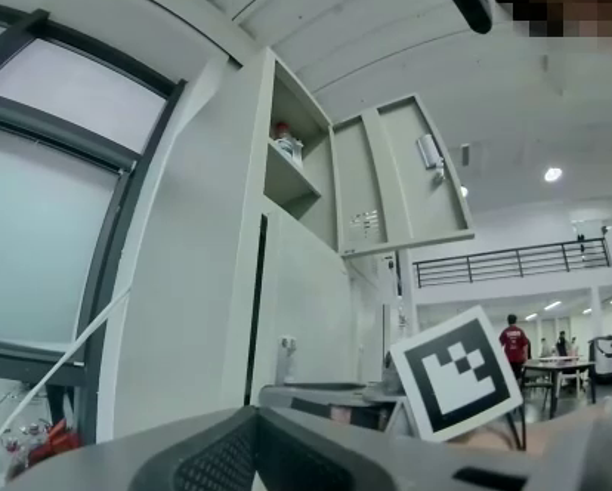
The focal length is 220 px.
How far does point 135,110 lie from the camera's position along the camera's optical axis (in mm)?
897

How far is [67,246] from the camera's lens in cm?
52.4

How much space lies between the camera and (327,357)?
0.334 m

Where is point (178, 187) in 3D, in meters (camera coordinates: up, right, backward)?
(0.137, -0.264, -0.435)

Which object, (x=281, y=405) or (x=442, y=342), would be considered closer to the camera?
(x=442, y=342)

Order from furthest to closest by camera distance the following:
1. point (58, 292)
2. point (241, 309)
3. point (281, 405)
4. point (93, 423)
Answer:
point (58, 292)
point (93, 423)
point (241, 309)
point (281, 405)

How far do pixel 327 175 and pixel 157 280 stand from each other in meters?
0.485

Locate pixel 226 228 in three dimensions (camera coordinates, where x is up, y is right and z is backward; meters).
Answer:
(0.022, -0.092, -0.256)

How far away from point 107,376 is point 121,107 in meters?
1.222

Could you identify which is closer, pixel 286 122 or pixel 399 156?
pixel 399 156

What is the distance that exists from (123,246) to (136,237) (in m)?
0.131

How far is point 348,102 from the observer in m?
1.669

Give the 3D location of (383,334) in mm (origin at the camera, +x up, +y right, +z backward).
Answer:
(-269, 254, -671)

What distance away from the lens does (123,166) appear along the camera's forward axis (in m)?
0.725

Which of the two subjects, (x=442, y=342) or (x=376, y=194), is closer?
(x=442, y=342)

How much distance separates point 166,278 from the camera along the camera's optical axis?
1.038 ft

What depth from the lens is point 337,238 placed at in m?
0.503

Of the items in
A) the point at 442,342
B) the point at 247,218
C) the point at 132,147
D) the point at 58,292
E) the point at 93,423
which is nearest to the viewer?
the point at 442,342

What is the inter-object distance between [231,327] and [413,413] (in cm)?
16.5

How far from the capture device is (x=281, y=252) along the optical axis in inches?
11.57

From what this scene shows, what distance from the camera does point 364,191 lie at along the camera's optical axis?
1.722ft

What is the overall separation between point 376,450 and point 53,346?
929 mm

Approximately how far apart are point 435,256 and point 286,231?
701.0 cm
